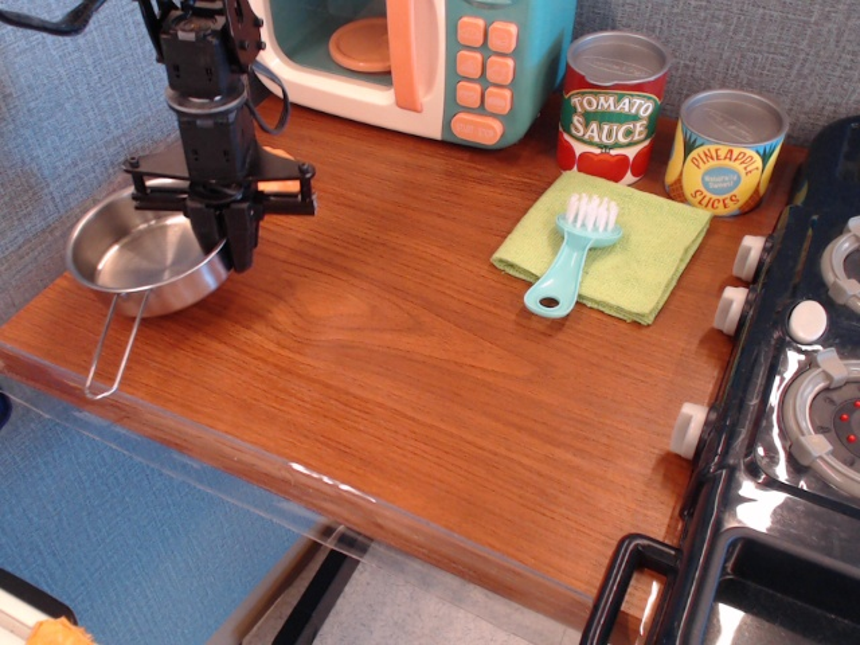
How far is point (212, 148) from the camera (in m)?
0.421
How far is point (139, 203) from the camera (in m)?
0.453
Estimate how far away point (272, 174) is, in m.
0.438
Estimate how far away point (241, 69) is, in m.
0.399
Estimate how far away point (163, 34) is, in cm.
38.1
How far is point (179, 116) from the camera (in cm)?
40.8
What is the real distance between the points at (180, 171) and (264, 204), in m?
0.047
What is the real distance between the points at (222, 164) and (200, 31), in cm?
7.0
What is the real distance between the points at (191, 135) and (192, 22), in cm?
5.5
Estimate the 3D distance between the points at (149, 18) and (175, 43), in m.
0.016
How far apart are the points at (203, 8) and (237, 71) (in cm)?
3.4
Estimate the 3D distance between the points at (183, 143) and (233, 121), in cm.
3.0
